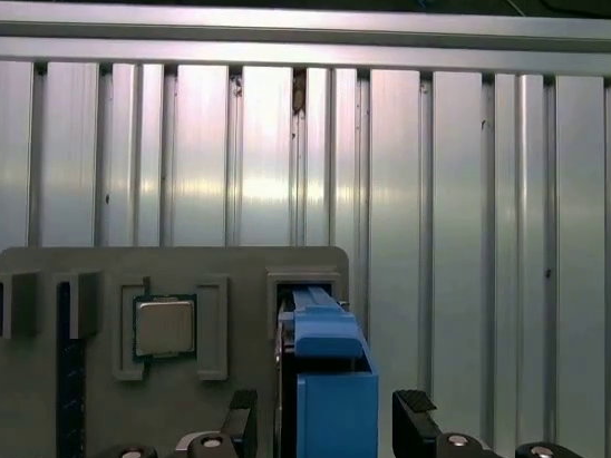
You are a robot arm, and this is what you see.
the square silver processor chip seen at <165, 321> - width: 1.2 inches
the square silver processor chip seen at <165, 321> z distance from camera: 9.9 inches
